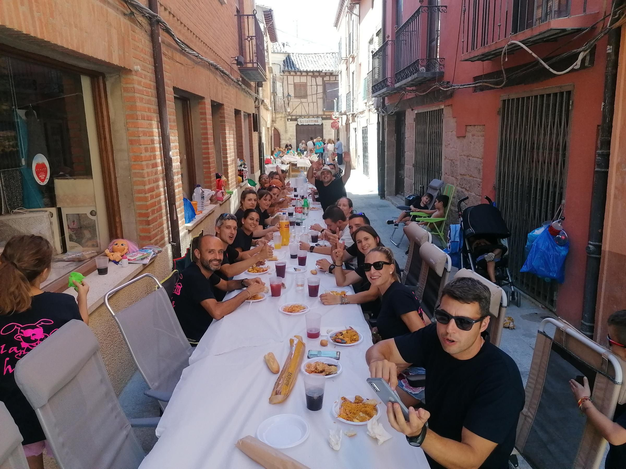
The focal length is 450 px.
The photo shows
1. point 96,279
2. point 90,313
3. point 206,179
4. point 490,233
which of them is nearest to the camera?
point 90,313

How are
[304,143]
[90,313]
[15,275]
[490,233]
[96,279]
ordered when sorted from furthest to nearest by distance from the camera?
1. [304,143]
2. [490,233]
3. [96,279]
4. [90,313]
5. [15,275]

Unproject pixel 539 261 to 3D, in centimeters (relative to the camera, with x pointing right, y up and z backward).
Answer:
(251, -30, -498)

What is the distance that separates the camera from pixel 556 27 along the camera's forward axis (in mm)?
4281

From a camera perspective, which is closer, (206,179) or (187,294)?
(187,294)

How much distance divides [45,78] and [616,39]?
5.00 m

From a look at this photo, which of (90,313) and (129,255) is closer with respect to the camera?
(90,313)

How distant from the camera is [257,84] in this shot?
17484mm

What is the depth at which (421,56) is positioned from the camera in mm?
10094

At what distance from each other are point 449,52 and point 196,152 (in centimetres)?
515

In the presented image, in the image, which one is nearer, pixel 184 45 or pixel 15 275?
pixel 15 275

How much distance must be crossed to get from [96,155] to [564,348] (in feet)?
14.4

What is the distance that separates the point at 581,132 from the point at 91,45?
4740 millimetres

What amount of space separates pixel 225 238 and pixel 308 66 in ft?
124

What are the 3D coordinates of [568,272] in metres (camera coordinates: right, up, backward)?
(2.80, -0.41, -4.95)

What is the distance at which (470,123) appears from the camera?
7715mm

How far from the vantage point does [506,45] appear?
16.7 ft

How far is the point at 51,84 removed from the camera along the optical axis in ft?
12.9

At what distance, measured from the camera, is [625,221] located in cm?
407

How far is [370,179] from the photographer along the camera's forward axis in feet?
66.5

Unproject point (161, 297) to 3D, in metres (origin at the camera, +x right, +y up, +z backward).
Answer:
(-1.11, -0.46, -3.30)

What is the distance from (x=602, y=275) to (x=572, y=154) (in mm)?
1351

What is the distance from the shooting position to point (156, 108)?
5316 millimetres
